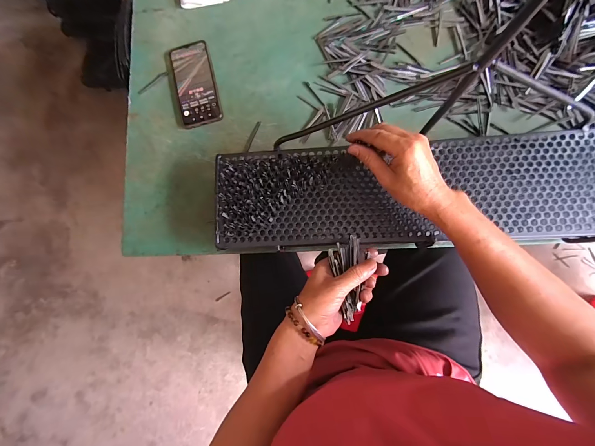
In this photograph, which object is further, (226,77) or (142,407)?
(142,407)

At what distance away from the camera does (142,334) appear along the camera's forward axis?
1.12 m

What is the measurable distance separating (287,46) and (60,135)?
4.476ft

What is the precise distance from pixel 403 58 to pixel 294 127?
0.22m

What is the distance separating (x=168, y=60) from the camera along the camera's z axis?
0.52m

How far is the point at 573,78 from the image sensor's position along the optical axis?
42.7 cm

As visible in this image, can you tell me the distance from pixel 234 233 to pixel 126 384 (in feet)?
3.72

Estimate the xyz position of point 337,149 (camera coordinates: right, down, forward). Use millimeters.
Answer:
(58, -109, 397)

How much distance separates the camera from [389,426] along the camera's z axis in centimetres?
22.6

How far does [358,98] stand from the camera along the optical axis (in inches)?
18.57

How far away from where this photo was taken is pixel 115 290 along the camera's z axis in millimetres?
1150

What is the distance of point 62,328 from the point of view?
115.8cm

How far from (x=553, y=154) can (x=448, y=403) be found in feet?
1.17

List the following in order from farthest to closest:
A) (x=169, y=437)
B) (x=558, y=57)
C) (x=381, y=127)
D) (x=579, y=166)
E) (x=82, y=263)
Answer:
(x=82, y=263), (x=169, y=437), (x=558, y=57), (x=579, y=166), (x=381, y=127)

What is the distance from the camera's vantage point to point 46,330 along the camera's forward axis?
1143 mm

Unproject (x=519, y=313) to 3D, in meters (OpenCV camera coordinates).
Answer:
(0.235, 0.096, 0.285)

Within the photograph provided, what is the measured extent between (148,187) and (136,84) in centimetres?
20.9

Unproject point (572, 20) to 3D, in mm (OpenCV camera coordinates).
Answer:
(415, -307, 408)

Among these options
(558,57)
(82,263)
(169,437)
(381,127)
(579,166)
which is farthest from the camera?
(82,263)

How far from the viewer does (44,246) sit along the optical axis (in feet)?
3.88

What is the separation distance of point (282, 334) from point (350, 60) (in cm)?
46.2

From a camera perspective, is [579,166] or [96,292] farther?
[96,292]

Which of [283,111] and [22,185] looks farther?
[22,185]
